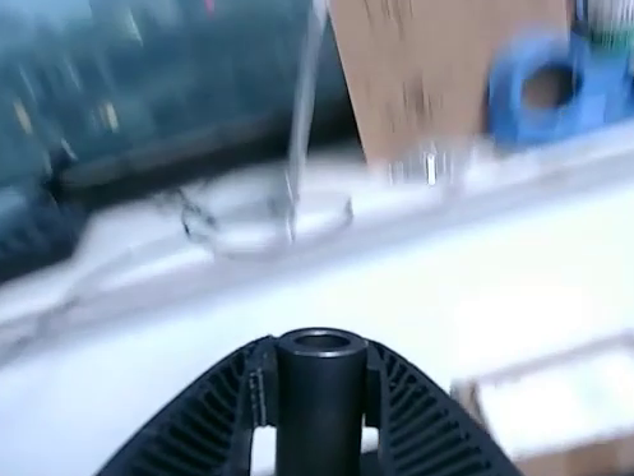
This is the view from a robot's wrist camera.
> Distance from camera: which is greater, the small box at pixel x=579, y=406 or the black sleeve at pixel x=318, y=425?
The small box
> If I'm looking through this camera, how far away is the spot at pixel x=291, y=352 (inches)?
4.8 inches
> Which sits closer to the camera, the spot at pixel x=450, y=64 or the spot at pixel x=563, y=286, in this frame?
The spot at pixel x=563, y=286
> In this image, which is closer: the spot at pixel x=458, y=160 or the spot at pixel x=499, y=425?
The spot at pixel x=499, y=425
